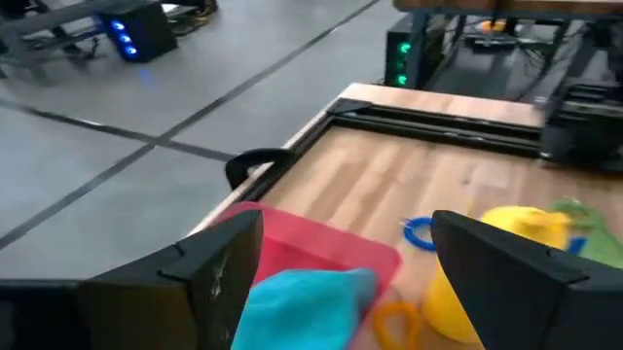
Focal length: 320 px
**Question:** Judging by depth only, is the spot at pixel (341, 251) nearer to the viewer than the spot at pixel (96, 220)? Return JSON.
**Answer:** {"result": true}

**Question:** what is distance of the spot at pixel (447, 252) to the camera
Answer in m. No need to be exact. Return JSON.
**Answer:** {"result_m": 0.10}

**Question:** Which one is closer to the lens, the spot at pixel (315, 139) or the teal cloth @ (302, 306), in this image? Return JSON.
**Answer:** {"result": "teal cloth @ (302, 306)"}

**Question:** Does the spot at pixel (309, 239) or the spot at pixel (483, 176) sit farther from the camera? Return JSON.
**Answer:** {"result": "spot at pixel (483, 176)"}

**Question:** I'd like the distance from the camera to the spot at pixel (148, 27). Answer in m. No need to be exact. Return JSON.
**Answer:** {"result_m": 2.95}

